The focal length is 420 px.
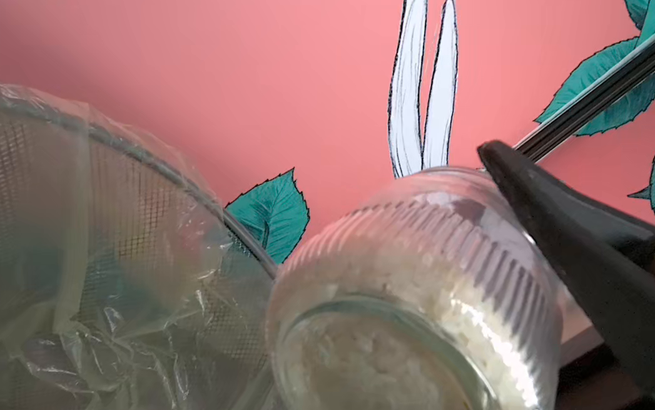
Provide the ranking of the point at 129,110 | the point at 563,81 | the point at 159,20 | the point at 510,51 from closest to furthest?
the point at 159,20 < the point at 129,110 < the point at 510,51 < the point at 563,81

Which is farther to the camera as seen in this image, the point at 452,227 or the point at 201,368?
the point at 201,368

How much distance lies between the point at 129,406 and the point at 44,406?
5.9cm

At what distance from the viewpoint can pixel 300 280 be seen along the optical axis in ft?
0.351

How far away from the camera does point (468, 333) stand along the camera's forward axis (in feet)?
0.279

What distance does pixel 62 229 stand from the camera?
26.8cm

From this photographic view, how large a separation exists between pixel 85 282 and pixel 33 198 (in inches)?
2.67

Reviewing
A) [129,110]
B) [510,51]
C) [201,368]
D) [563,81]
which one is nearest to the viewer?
[201,368]

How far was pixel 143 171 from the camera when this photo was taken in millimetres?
277

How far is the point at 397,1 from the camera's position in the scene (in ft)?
1.624

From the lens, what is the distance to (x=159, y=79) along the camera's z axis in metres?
0.465

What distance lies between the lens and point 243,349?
1.026 ft

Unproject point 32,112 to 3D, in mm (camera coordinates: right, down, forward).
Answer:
(-130, -38, 225)

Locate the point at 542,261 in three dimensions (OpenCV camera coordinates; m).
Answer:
(0.062, 0.015, 0.112)

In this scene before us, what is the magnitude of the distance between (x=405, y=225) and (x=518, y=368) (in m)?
0.041

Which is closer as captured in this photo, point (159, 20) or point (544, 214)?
point (544, 214)

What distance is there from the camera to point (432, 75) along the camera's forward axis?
0.580m

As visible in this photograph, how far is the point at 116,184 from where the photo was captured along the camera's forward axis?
0.271m

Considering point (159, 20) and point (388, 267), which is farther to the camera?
point (159, 20)

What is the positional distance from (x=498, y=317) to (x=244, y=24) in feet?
1.414

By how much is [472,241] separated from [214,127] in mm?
458

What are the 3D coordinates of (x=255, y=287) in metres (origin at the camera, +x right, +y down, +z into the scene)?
(-0.047, 0.055, 0.310)

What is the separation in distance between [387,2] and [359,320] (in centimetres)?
46.8
